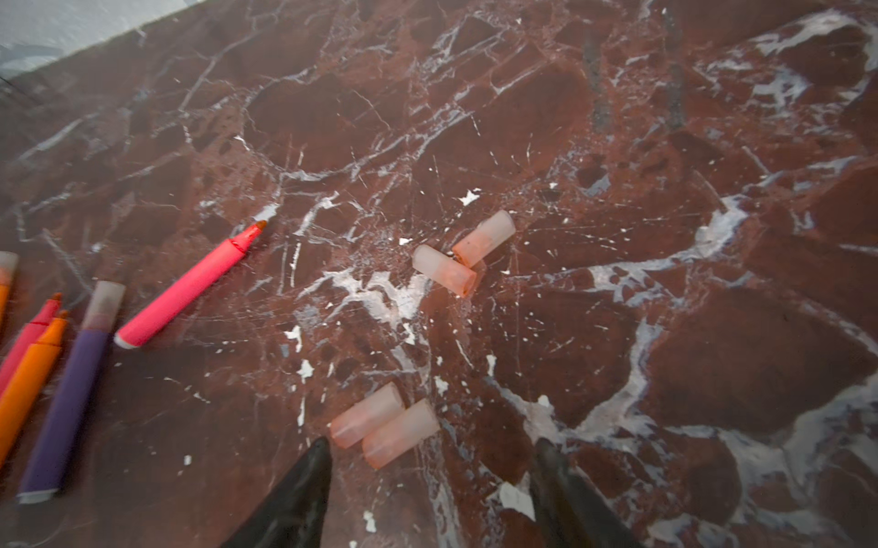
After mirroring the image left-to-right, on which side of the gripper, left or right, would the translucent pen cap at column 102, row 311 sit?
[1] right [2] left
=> [1]
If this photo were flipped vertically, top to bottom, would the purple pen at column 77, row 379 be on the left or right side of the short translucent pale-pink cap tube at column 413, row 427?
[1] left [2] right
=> [1]
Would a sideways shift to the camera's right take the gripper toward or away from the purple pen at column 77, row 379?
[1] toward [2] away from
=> [2]
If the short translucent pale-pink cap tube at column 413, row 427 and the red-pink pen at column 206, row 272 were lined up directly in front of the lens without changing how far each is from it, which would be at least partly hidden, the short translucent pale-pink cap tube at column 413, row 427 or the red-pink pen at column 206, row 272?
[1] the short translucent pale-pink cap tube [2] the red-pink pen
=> [2]
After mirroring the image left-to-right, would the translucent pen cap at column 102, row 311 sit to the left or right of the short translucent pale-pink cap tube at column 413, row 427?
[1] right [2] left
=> [1]
